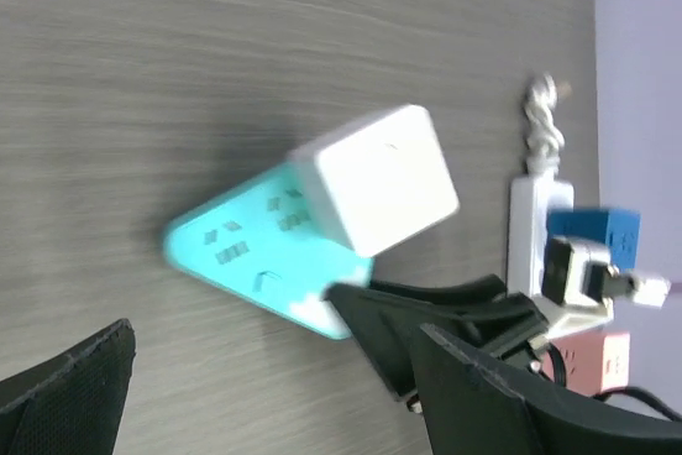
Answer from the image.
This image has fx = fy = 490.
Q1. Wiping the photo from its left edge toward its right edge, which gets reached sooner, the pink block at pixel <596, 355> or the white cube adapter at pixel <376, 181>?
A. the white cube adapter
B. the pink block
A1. A. the white cube adapter

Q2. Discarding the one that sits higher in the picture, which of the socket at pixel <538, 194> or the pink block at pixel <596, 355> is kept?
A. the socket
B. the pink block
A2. B. the pink block

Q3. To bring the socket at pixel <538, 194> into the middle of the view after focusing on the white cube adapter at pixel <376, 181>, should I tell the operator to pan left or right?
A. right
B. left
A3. A. right

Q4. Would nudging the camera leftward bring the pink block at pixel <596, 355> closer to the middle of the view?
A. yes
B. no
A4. B. no

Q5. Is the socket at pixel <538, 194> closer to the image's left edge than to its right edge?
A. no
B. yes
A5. A. no

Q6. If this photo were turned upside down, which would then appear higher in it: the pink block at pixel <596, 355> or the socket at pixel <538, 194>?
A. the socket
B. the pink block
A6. B. the pink block

